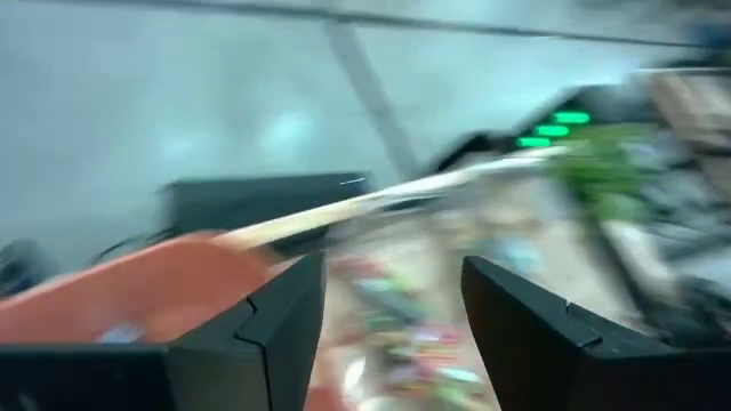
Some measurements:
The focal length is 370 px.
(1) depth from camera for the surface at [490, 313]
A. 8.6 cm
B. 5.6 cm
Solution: A
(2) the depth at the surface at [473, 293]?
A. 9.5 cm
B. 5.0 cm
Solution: A
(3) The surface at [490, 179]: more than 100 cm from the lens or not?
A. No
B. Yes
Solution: A
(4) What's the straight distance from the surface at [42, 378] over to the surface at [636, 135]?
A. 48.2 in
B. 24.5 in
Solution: B
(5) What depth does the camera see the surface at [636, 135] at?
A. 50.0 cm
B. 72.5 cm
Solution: A
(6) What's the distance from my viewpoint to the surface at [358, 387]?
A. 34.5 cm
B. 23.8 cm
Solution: A
